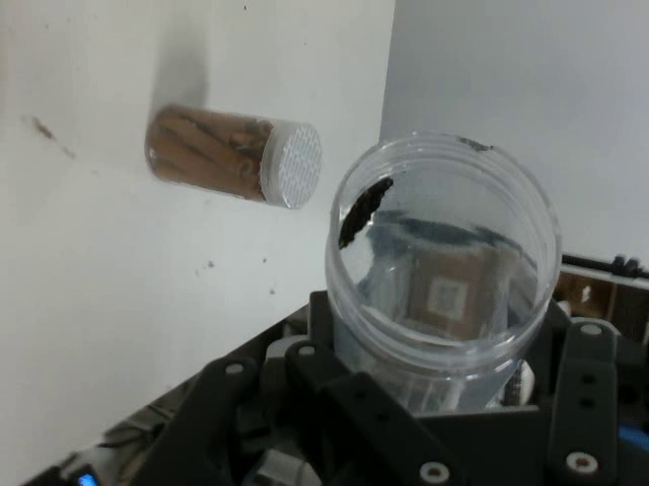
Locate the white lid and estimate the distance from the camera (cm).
(296, 166), 44.0 cm
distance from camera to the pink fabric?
The camera can't see the pink fabric from here.
